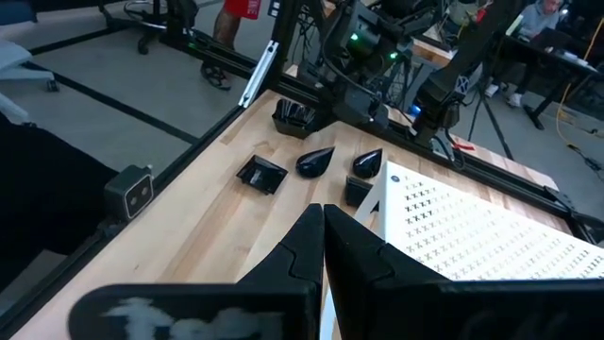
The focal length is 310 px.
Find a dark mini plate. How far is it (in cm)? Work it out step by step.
Location: (262, 175)
Endpoints: (244, 165), (279, 184)
Apparent size = sqrt((279 - 244)**2 + (184 - 165)**2) = 40 px
Physical size ~ 6.0 cm
Distance = focal length * physical size / apparent size = 310 * 6.0 / 40 = 46.5 cm
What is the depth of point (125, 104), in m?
1.768
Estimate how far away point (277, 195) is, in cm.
46.2
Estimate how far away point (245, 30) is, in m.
3.018
